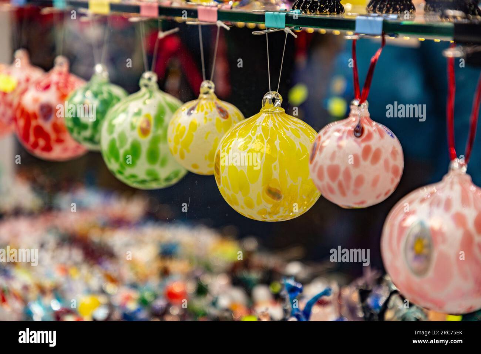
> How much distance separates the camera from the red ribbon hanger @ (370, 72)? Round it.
66 centimeters.
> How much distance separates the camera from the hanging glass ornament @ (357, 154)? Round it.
64 centimeters.
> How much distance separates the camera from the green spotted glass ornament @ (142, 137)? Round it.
77 centimeters.
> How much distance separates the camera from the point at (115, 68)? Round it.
99 centimeters.
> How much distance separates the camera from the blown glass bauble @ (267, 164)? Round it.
68 centimeters.
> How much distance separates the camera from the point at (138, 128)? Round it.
77 centimeters.
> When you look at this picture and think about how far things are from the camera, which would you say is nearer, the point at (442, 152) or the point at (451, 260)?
Should be the point at (451, 260).
